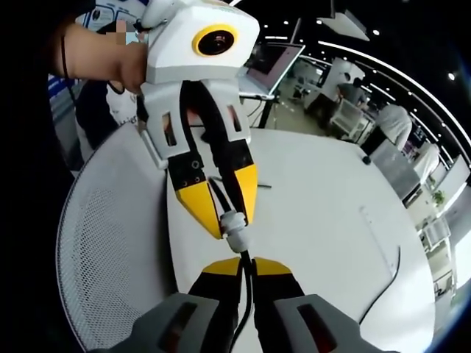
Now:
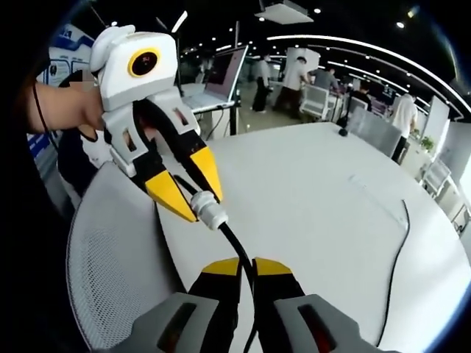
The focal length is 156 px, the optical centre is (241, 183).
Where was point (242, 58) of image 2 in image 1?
[295, 56]
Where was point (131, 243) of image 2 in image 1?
[133, 214]
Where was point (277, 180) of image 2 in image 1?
[294, 190]
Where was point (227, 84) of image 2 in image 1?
[272, 77]
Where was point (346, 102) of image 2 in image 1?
[375, 128]
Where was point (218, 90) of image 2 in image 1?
[261, 80]
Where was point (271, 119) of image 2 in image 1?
[301, 122]
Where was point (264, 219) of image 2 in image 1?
[271, 226]
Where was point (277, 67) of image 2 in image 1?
[320, 72]
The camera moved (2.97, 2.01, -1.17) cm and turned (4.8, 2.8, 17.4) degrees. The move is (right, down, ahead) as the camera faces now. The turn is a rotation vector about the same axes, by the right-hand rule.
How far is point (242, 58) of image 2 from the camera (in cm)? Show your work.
Same point in image 1: (295, 56)
Lens distortion: too large to triangulate
Depth by eye ≈ 41.7 cm
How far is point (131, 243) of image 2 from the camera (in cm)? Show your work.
Same point in image 1: (133, 214)
Lens distortion: too large to triangulate
Depth by eye ≈ 22.3 cm
